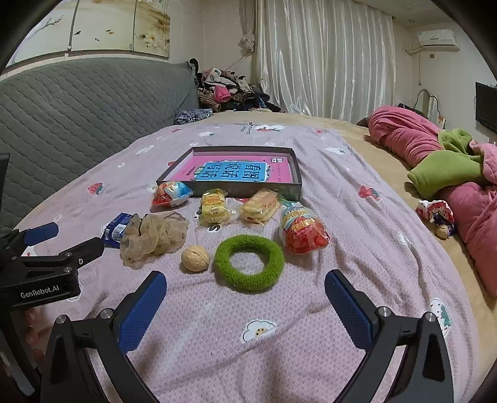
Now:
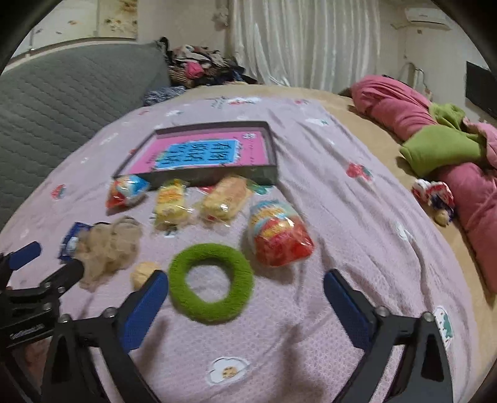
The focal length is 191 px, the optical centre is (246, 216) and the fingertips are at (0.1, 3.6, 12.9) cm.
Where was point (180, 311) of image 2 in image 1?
[222, 284]
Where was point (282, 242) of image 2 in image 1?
[307, 233]
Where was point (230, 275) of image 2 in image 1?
[264, 260]
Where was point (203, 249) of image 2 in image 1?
[245, 238]
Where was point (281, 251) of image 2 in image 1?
[306, 240]
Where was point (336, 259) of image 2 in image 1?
[346, 252]
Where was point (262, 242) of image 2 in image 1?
[291, 233]
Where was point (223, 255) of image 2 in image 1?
[261, 243]
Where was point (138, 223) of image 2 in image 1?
[185, 219]
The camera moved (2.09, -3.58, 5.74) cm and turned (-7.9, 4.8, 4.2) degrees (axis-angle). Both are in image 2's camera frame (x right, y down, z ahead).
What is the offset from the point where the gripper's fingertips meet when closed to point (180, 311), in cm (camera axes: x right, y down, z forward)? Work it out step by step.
In image 1: (222, 284)
Lens distortion: too large to triangulate
Depth by eye ≈ 14.8 cm
Right of the camera ≈ -6.0 cm
Down from the camera ≈ 8.4 cm
From the fingertips = (right, down, depth) − fingertips = (-6.0, 8.4, 14.8) − (0.1, 3.6, 12.9) = (-6.1, 4.8, 1.9) cm
Is that point where the fingertips would close? no
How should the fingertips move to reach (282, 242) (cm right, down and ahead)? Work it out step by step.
In image 1: (307, 233)
Lens distortion: small
Without the rotation = (307, 233) rotated by (7.9, -4.8, -4.2) degrees = (290, 203)
Parallax in y = 203 − 242 = -39 px
Pixels from centre = 203 − 216 = -13 px
Depth = (focal length × move down − pixels from centre × move ahead) ÷ parallax = (191 × (-3.58) − (-13) × 5.74) ÷ (-39) = (-683.78 − (-74.62)) ÷ (-39) = -609.16 ÷ (-39) = 15.6 cm
Right of the camera = (x − centre x) × depth ÷ focal length = (282 − 246) × 15.6 ÷ 191 = 2.9 cm
Down from the camera = (y − centre y) × depth ÷ focal length = (242 − 216) × 15.6 ÷ 191 = 2.1 cm
From the fingertips = (right, down, depth) − fingertips = (2.9, 2.1, 15.6) − (0.1, 3.6, 12.9) = (2.8, -1.5, 2.7) cm
Is that point where the fingertips would close? no
